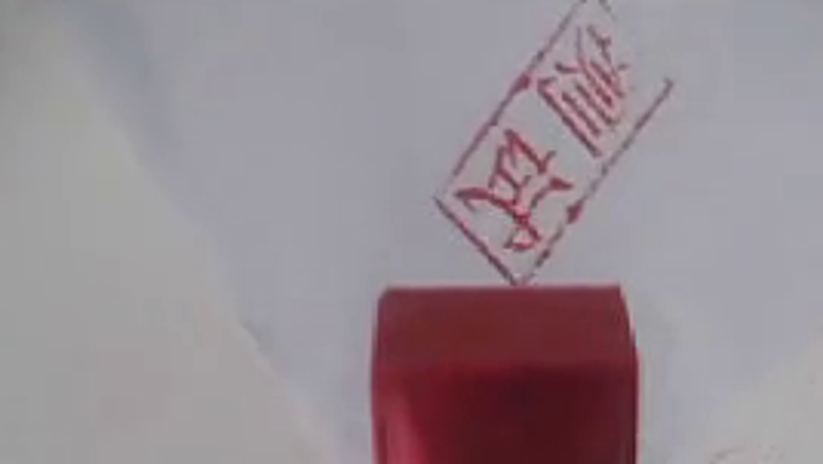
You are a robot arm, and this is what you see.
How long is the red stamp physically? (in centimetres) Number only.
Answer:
3.7
